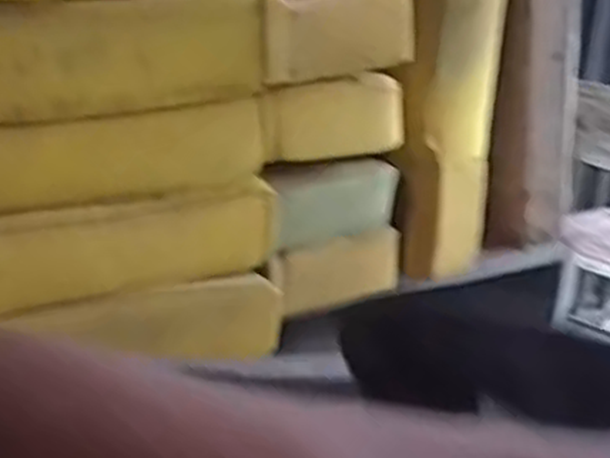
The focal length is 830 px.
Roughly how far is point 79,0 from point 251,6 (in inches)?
8.38

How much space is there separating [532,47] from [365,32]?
0.936ft

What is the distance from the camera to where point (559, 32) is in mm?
1255

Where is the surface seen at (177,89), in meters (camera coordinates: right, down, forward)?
(-0.154, -0.167, 1.005)

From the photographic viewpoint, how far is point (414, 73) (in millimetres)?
1165

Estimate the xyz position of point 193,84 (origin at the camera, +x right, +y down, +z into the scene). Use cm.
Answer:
(-13.6, -17.3, 101.3)

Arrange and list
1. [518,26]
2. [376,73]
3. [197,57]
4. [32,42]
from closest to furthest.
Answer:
[32,42]
[197,57]
[376,73]
[518,26]

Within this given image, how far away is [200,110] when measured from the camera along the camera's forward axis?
1028 millimetres

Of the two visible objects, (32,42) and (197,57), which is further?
(197,57)

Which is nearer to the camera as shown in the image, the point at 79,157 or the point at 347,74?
the point at 79,157

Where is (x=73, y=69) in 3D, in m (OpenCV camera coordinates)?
(-0.262, -0.181, 0.933)

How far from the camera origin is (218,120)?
1041mm

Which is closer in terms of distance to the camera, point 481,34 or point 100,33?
point 100,33

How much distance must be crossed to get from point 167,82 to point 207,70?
5.3cm

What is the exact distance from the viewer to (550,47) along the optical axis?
1.26 metres

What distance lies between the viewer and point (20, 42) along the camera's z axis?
34.94 inches

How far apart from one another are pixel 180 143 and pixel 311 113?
17.9 centimetres

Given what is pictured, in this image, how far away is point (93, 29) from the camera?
3.084ft

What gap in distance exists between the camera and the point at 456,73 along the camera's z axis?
121.4cm

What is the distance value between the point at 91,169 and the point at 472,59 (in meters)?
0.56

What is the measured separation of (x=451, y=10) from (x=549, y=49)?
16.6cm

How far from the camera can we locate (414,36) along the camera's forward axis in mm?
1142

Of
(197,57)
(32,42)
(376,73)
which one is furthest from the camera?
(376,73)
